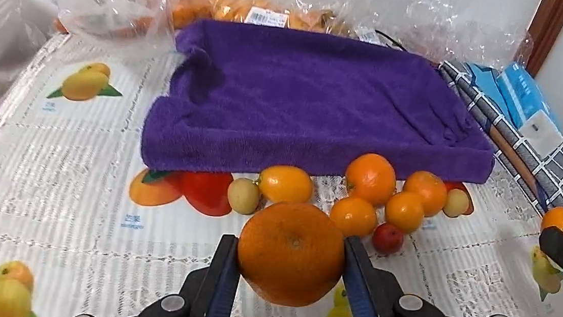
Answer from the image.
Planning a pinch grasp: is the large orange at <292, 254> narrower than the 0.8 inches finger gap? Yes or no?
no

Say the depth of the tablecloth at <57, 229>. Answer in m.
Roughly 0.18 metres.

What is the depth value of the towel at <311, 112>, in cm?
Its depth is about 32 centimetres.

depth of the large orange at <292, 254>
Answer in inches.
I'd say 4 inches.

